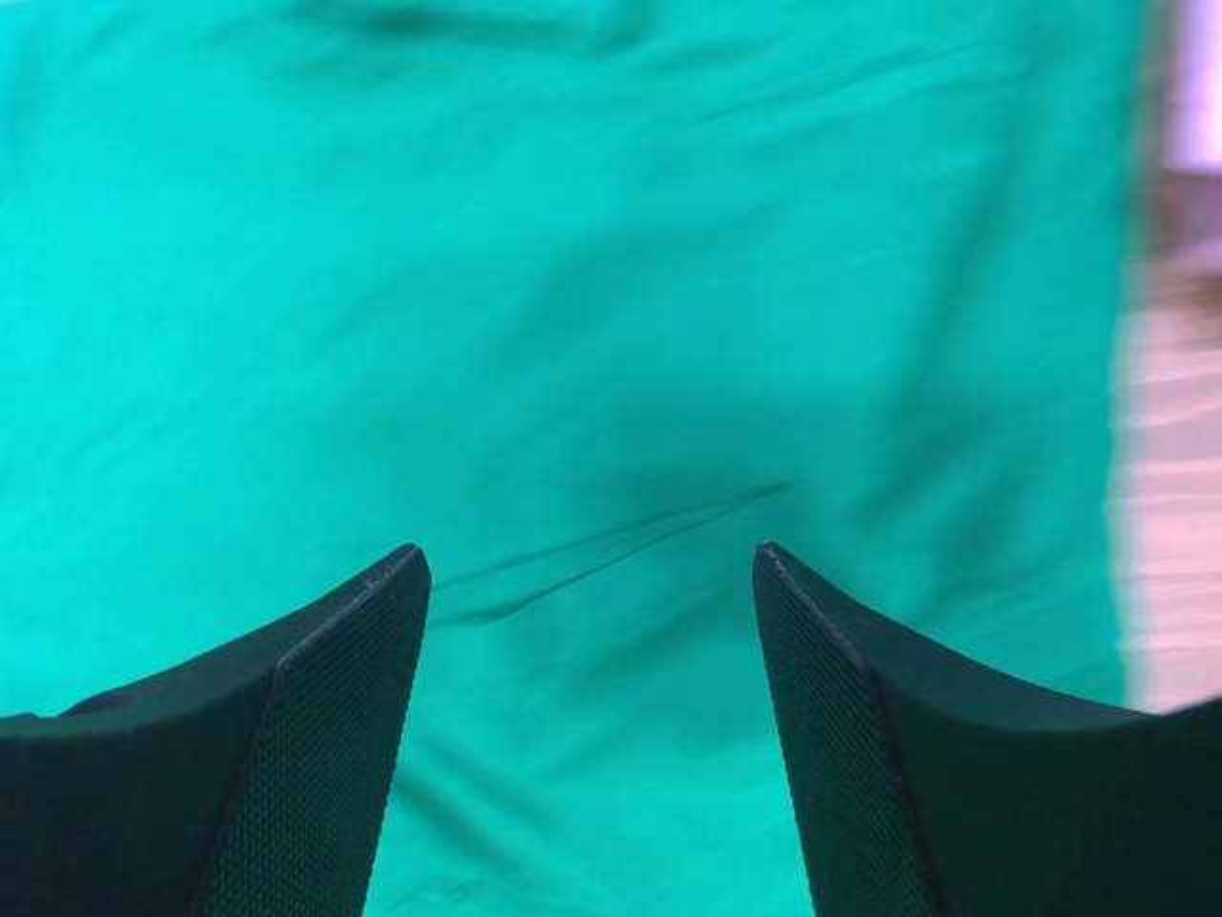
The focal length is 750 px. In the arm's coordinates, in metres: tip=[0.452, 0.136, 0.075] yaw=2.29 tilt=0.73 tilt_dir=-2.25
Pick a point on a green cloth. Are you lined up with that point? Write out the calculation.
Green cloth: at (583, 297)
Spot straight below the gripper: (624, 502)
Gap right in the image ≈ -0.011 m
Gap up in the image ≈ 0.055 m
Image right, in the arm's axes = (cos(yaw), sin(yaw)) = (cos(2.29), sin(2.29)) = (-0.659, 0.752)
Image up, in the arm's axes = (-sin(yaw), cos(yaw)) = (-0.752, -0.659)
Move = gap right × image right + gap up × image up = -0.011 × (-0.659, 0.752) + 0.055 × (-0.752, -0.659) = (-0.034, -0.045) m
New position = tip + move = (0.452, 0.136) + (-0.034, -0.045) = (0.418, 0.091) m
Distance to move = √((-0.034)² + (-0.045)²) = 0.056 m
Lined up (within 0.02 m)? 0.056 ≥ 0.02, so no
